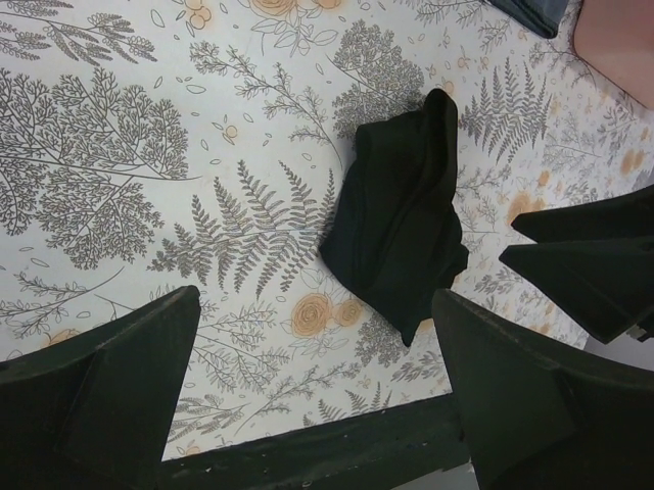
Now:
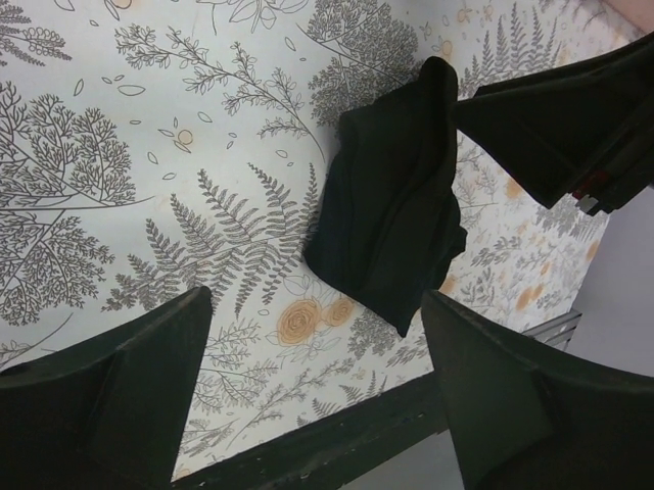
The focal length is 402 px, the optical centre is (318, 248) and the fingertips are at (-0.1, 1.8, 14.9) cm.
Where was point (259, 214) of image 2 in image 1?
[284, 206]
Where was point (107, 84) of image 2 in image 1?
[179, 82]
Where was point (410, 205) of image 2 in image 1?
[414, 213]
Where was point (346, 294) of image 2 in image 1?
[356, 294]
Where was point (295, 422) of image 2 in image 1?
[301, 420]
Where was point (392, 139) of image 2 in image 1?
[400, 149]
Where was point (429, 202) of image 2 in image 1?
[432, 212]
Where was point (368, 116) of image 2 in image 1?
[379, 128]
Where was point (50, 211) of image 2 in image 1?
[122, 176]
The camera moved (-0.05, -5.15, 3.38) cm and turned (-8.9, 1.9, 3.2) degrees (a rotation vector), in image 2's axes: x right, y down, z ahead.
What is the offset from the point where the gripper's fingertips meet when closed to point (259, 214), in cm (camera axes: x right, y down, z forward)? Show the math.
Match in image 1: (284, 206)
Lens distortion: small
Without the rotation = (284, 206) rotated by (8.9, -1.9, -3.2) degrees = (265, 144)
Parallax in y = 144 − 214 = -70 px
Pixels from centre = 144 − 248 = -104 px
Depth = (focal length × move down − pixels from centre × move ahead) / parallax = (402 × (-5.15) − (-104) × 3.38) / (-70) = (-2070.3 − (-351.52)) / (-70) = -1718.78 / (-70) = 24.6 cm
Right of the camera = (x − centre x) × depth / focal length = (259 − 318) × 24.6 / 402 = -3.6 cm
Down from the camera = (y − centre y) × depth / focal length = (214 − 248) × 24.6 / 402 = -2.1 cm
Offset = (right, down, depth) − fingertips = (-3.6, -2.1, 24.6) − (-0.1, 1.8, 14.9) = (-3.5, -3.9, 9.7) cm
Between the fingers? no
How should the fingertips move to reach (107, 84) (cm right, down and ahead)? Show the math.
Match in image 1: (179, 82)
Lens distortion: small
Without the rotation = (179, 82) rotated by (8.9, -1.9, -3.2) degrees = (140, 10)
Parallax in y = 10 − 84 = -74 px
Pixels from centre = 10 − 248 = -238 px
Depth = (focal length × move down − pixels from centre × move ahead) / parallax = (402 × (-5.15) − (-238) × 3.38) / (-74) = (-2070.3 − (-804.44)) / (-74) = -1265.86 / (-74) = 17.1 cm
Right of the camera ≈ -9.1 cm
Down from the camera ≈ -7.1 cm
Offset = (right, down, depth) − fingertips = (-9.1, -7.1, 17.1) − (-0.1, 1.8, 14.9) = (-9.0, -8.9, 2.2) cm
Between the fingers? no
